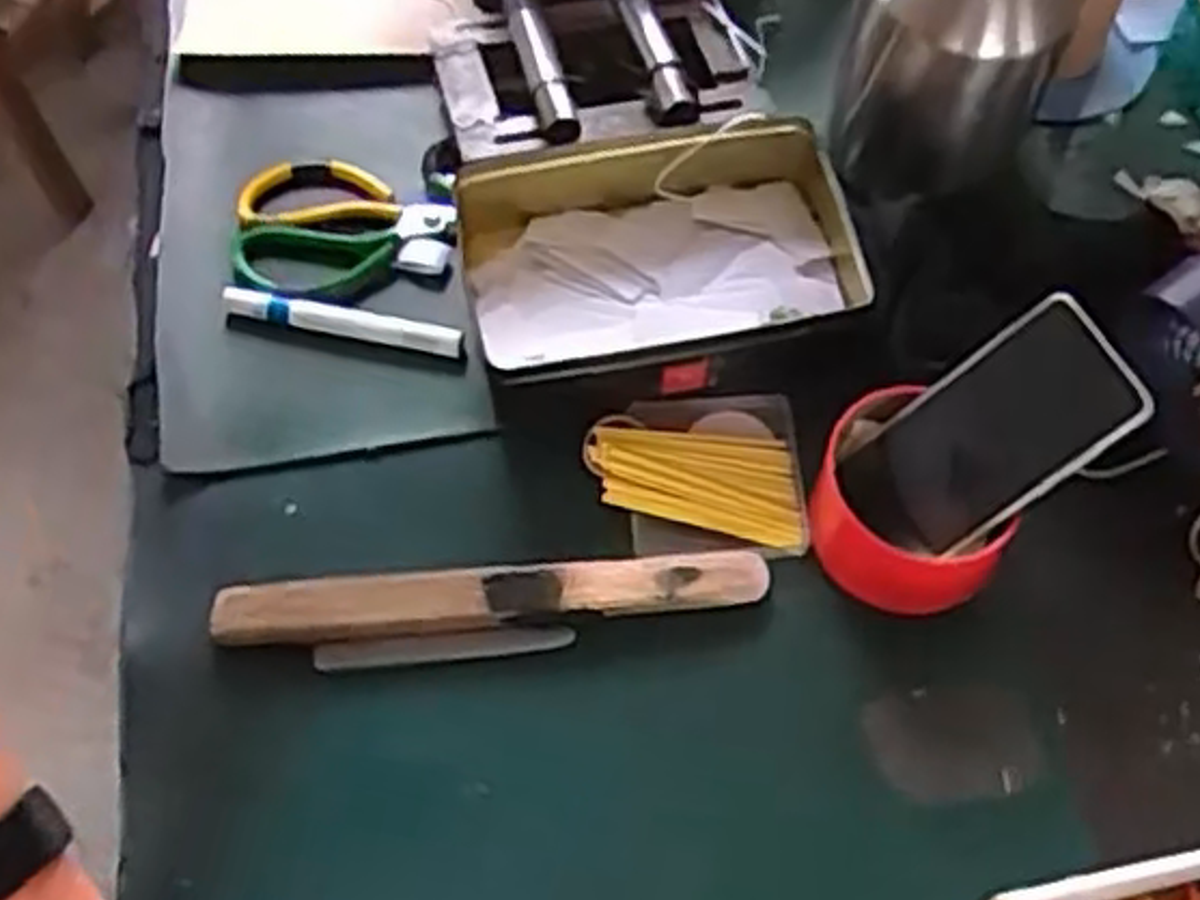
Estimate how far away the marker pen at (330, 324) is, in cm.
75.2
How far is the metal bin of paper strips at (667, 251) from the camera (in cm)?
74.1
